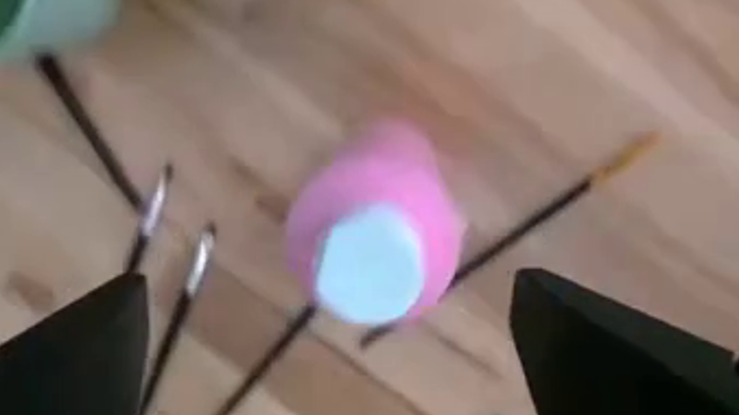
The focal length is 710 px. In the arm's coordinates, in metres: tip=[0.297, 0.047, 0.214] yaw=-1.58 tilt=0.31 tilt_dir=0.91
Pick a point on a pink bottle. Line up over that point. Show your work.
Pink bottle: at (377, 226)
Going straight down, the gripper lands at: (390, 202)
Gap right in the picture ≈ -0.002 m
Gap up in the picture ≈ -0.004 m
Picture right, in the arm's axes = (cos(yaw), sin(yaw)) = (cos(-1.58), sin(-1.58)) = (-0.009, -1.000)
Picture up, in the arm's axes = (-sin(yaw), cos(yaw)) = (1.000, -0.009)
Move = gap right * picture right + gap up * picture up = -0.002 * (-0.009, -1.000) + (-0.004) * (1.000, -0.009) = (-0.004, 0.002) m
Target = tip + move = (0.297, 0.047) + (-0.004, 0.002) = (0.293, 0.049) m
Distance to move = sqrt((-0.004)^2 + 0.002^2) = 0.004 m
Lined up to begin with (within 0.02 m)? 0.004 < 0.02, so yes
